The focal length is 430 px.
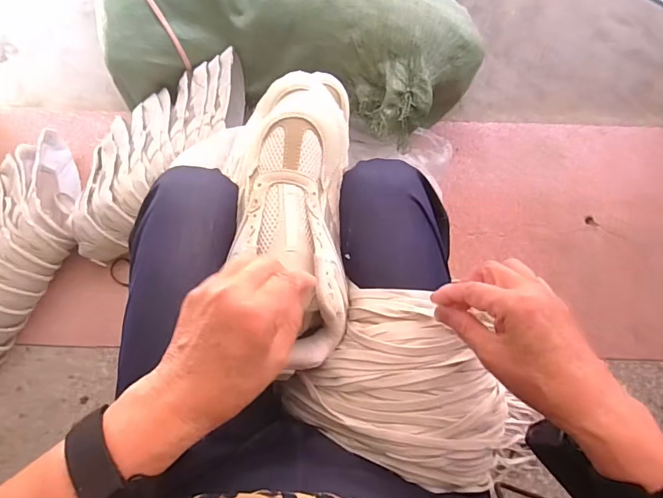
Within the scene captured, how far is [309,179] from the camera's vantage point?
1.225 feet

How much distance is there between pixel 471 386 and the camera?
1.213 feet

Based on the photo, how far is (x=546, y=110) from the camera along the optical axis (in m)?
1.023

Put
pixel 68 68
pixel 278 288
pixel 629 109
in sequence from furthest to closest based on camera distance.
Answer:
pixel 629 109, pixel 68 68, pixel 278 288

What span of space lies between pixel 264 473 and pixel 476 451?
17.4 centimetres

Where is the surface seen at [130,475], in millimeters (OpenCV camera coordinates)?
(-108, 120, 229)

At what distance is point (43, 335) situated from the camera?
787 millimetres

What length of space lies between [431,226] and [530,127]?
72.2 cm

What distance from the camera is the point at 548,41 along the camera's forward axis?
1.070m

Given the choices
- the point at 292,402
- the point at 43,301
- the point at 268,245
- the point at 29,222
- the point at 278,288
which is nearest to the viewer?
the point at 278,288

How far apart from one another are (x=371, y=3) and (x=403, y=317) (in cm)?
50.1

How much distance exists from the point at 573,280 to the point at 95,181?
3.185ft

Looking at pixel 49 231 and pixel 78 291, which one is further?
pixel 78 291

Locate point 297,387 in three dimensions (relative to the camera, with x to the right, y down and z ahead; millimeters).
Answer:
(-34, 128, 410)

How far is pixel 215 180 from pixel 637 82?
43.65 inches

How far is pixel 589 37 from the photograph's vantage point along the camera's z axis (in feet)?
3.584

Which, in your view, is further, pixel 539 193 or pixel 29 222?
pixel 539 193

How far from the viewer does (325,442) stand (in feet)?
1.247

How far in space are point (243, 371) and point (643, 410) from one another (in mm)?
238

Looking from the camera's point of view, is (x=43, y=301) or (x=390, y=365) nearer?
(x=390, y=365)

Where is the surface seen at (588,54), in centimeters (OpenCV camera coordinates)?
(61.7, -47.4, 107.2)

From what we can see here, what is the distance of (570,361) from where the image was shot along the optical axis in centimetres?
28.0

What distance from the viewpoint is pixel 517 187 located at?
37.42 inches
